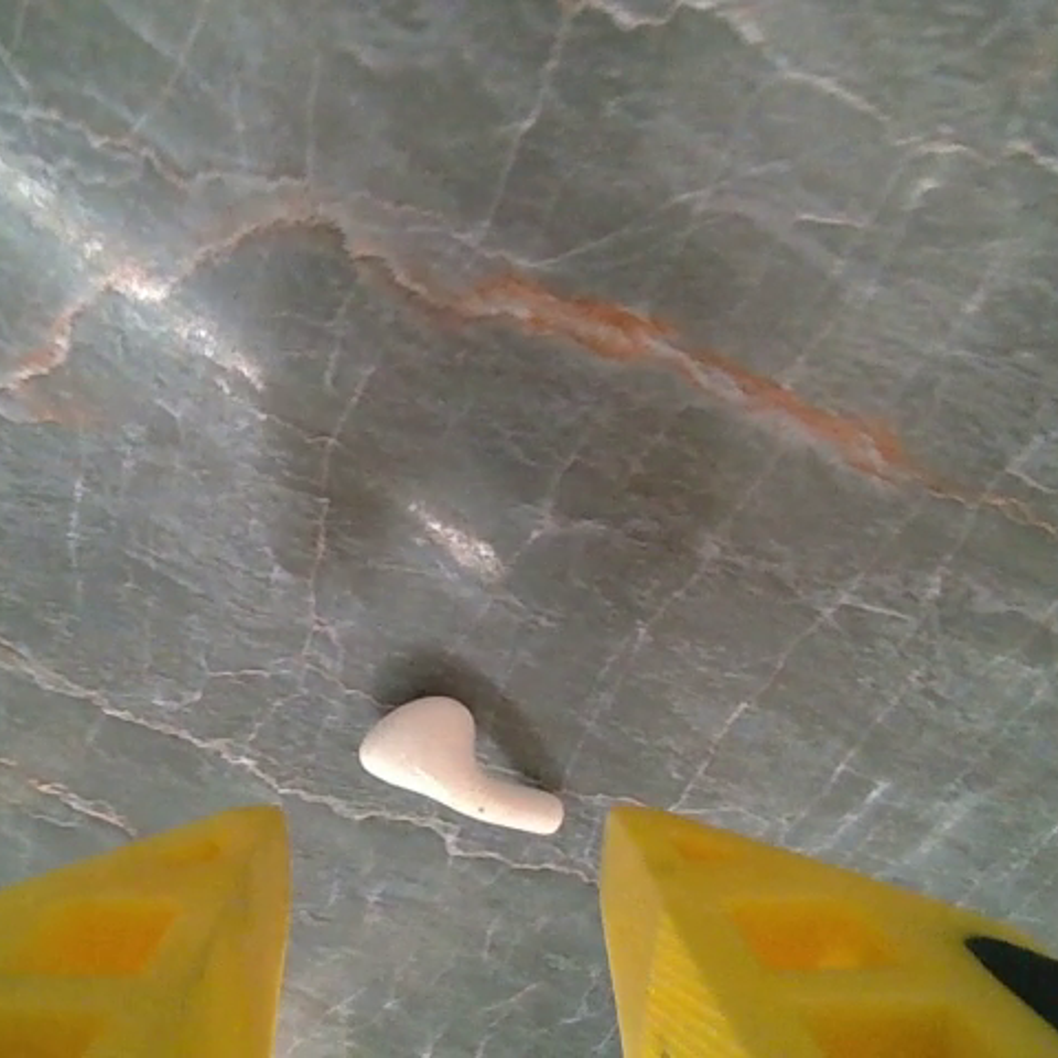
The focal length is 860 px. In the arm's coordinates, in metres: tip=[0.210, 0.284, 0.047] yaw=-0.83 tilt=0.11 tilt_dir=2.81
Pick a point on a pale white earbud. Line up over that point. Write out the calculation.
Pale white earbud: pixel (417, 750)
Where the gripper would land: (467, 670)
Offset right in the picture ~ -0.005 m
Offset up in the picture ~ -0.006 m
Picture right, in the arm's axes = (cos(yaw), sin(yaw)) = (cos(-0.83), sin(-0.83)) = (0.675, -0.738)
Picture up, in the arm's axes = (-sin(yaw), cos(yaw)) = (0.738, 0.675)
Move = offset right * picture right + offset up * picture up = -0.005 * (0.675, -0.738) + (-0.006) * (0.738, 0.675) = (-0.008, 0.000) m
New position = tip + move = (0.210, 0.284) + (-0.008, 0.000) = (0.202, 0.284) m
Length of the move = sqrt((-0.008)**2 + 0.000**2) = 0.008 m
Lined up already (within 0.02 m)? 0.008 < 0.02, so yes
